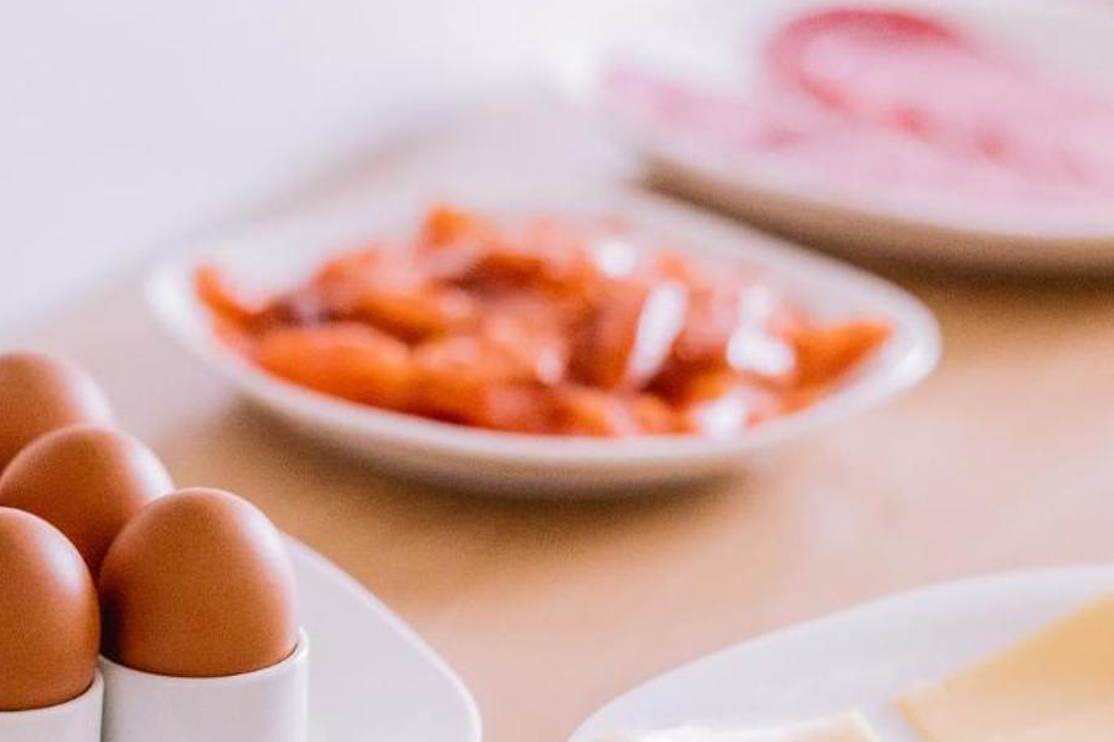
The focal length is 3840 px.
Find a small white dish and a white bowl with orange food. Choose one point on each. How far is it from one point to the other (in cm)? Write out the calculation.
Small white dish: pixel (541, 452), depth ~ 103.8 cm
White bowl with orange food: pixel (541, 337), depth ~ 108.9 cm
Gap across the image ~ 3.4 cm
Depth gap = 108.9 - 103.8 = 5.1 cm
Distance = sqrt(gap across the image**2 + depth gap**2) = sqrt(3.4**2 + 5.1**2) = 6.1 cm
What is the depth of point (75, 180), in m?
1.15
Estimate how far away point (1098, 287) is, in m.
1.23
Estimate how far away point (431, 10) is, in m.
1.30
